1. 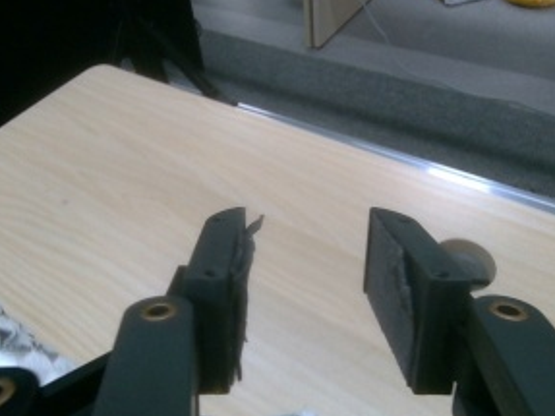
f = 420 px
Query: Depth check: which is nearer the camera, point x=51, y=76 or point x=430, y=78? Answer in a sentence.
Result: The nearer one is point x=51, y=76.
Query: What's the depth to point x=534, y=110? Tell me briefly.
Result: Maybe 1.3 meters.
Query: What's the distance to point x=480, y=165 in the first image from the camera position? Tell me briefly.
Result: Estimated at 1.2 meters.
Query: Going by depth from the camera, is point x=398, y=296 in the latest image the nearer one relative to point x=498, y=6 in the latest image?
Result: yes
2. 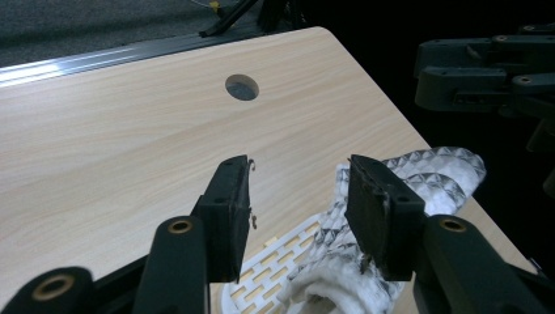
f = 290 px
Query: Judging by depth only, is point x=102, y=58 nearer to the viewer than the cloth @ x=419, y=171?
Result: no
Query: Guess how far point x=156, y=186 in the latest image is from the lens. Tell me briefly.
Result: 0.3 meters from the camera.
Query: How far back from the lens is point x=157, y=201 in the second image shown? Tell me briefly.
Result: Depth: 0.3 meters.
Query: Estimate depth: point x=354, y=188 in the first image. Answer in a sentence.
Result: The depth is 0.4 meters.
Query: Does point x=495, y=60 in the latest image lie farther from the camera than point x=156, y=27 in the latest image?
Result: no
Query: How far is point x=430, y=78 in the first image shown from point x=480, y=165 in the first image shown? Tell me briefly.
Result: Approximately 0.4 meters.
